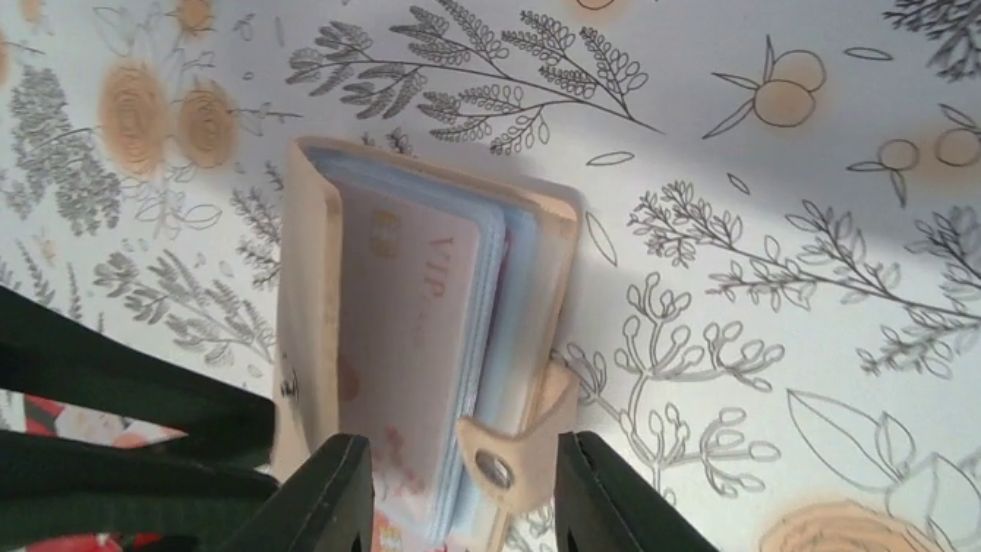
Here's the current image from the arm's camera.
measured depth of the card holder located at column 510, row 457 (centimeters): 13.4
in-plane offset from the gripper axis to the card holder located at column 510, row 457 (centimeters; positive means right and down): +0.8, +2.8
